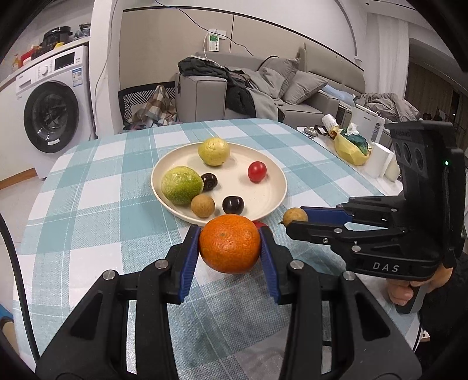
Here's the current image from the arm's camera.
Prompt: If tape were laid horizontally from the left edge of the picture, which would it reach only using more tape, the green fruit near column 181, row 184 or the red tomato near column 257, row 169?
Response: the red tomato

Prompt: If the camera image were flipped horizontally, on which side of the red tomato near column 257, row 169 would the green fruit near column 181, row 184 appear, left or right?
Response: right

